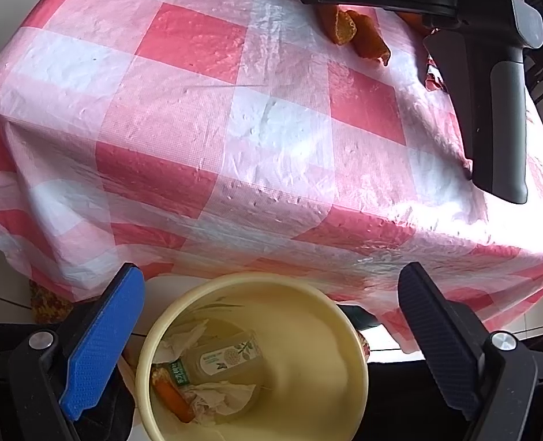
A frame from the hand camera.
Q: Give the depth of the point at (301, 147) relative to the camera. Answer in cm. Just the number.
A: 18.8
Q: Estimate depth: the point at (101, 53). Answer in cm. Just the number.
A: 15.9
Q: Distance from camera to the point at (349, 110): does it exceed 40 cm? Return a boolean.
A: false
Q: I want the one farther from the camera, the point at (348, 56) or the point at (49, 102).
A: point at (348, 56)
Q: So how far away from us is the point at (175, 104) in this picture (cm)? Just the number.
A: 16.7
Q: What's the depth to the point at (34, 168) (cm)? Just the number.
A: 16.3
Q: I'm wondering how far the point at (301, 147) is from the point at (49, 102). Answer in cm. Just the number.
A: 13.4
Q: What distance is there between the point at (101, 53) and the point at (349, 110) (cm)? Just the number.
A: 15.4
